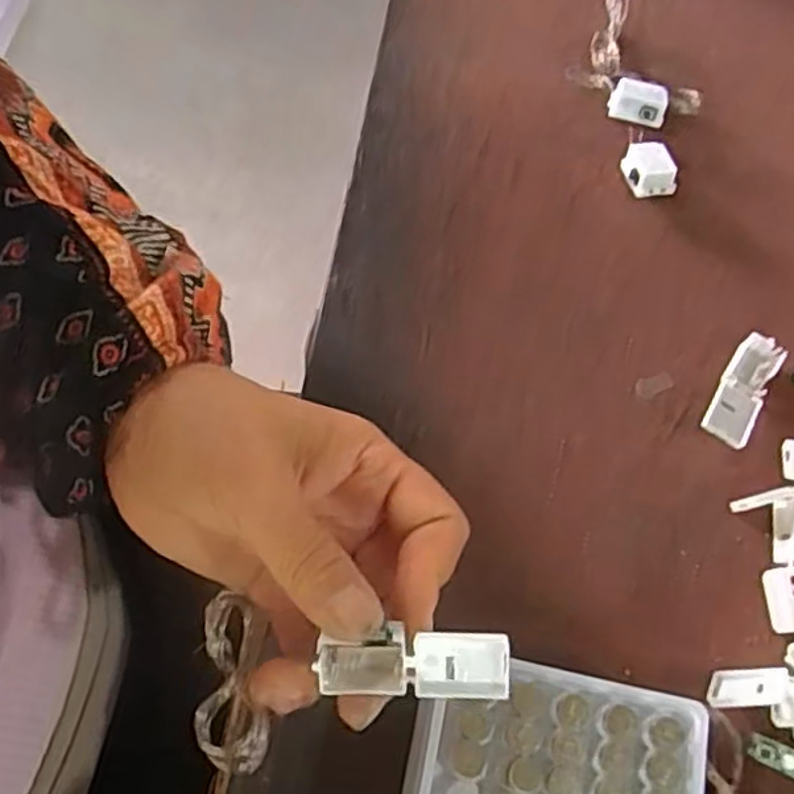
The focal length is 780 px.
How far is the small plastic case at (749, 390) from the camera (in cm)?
34.9
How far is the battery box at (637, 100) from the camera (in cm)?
39.5
